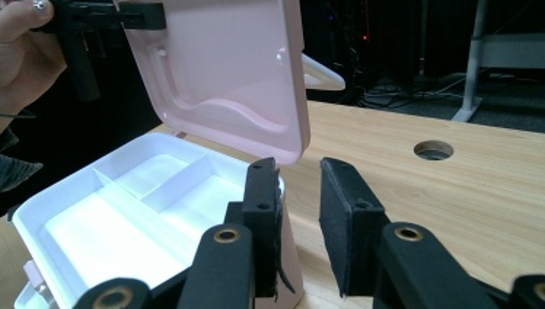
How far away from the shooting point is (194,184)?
0.973 feet

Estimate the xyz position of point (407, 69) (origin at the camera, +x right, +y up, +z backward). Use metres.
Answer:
(0.788, 0.498, -1.857)

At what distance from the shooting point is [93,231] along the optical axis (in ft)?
0.904

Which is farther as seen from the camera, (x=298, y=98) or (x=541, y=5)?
(x=541, y=5)

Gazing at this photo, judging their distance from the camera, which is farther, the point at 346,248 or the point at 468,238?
the point at 468,238

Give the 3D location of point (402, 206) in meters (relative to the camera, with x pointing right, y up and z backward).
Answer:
(0.150, -0.060, -0.363)

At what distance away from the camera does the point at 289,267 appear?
0.261 metres

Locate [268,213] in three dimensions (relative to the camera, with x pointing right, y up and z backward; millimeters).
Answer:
(-1, -14, -74)

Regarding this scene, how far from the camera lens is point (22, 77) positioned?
296 millimetres

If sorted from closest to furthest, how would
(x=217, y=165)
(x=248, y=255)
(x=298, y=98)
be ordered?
1. (x=248, y=255)
2. (x=298, y=98)
3. (x=217, y=165)

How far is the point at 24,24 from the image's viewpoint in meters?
0.265

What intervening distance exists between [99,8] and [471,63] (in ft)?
5.410

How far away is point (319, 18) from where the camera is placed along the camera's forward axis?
5.349 ft

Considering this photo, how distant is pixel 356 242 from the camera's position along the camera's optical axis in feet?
0.245

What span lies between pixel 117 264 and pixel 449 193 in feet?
1.145

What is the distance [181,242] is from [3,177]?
0.214m

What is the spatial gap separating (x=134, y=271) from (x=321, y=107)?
0.468 m

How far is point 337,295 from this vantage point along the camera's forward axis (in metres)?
0.291

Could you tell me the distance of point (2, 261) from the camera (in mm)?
439

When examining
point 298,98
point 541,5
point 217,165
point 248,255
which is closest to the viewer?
point 248,255

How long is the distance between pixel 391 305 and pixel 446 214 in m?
0.319

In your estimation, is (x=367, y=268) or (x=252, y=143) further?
(x=252, y=143)

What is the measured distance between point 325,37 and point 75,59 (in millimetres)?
1527
